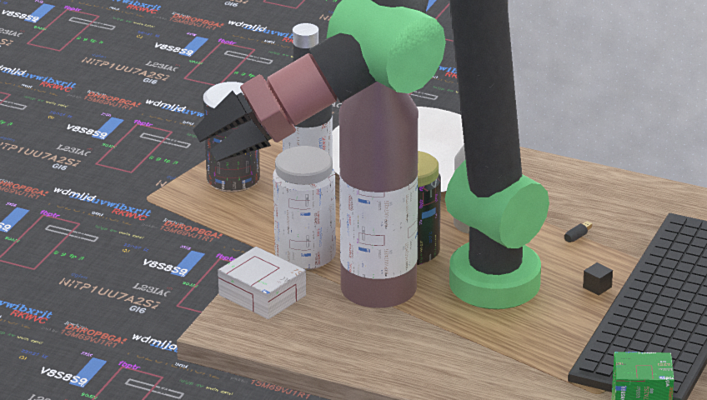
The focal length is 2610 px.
### Is it more than 1 m from the camera to the plug at pixel (x=577, y=232)? (yes/no)
Yes

### Work out how far the plug at pixel (x=577, y=232) is from the block at pixel (x=598, y=278).
I get 0.12 m.

### The bottle at pixel (x=378, y=197) vs the surface at (x=25, y=340): is the first one nearer the camera? (yes/no)
Yes

### Compare the depth of the box at pixel (x=262, y=282) and the surface at (x=238, y=242); which is closer to the camera?
The closer one is the box at pixel (x=262, y=282).

### Need depth of the block at pixel (x=598, y=278) from the camera.
Depth: 2.98 m.

### How far is it from the surface at (x=25, y=340) over to the bottle at pixel (x=378, y=197)?
My estimate is 1.59 m.

